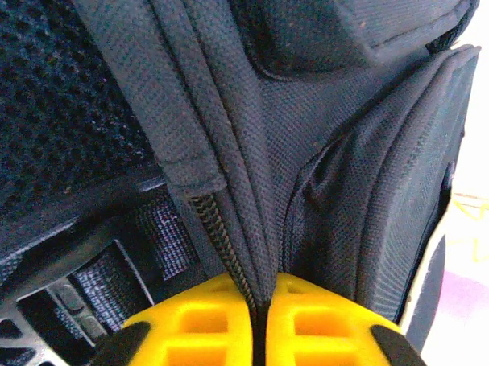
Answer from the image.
If the end effector wanted to touch the zipper @ (205, 205), how should it shift along each of its own axes? 0.012 m left, then 0.037 m up, then 0.011 m back
In this image, is the dark buckle @ (20, 289) less than 0.04 m from the tips of the fingers? (Y/N) N
